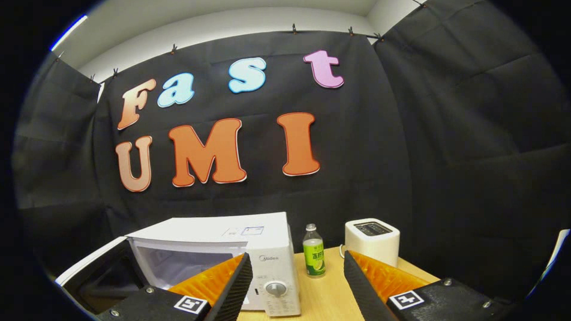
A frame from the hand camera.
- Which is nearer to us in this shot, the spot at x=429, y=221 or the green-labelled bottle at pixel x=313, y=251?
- The green-labelled bottle at pixel x=313, y=251.
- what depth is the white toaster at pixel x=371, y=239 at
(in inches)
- Roughly 16.6 in.
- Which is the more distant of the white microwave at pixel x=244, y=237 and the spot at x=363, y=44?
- The spot at x=363, y=44.
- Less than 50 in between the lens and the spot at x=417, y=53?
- Yes.
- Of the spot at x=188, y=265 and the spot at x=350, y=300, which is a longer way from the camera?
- The spot at x=188, y=265.
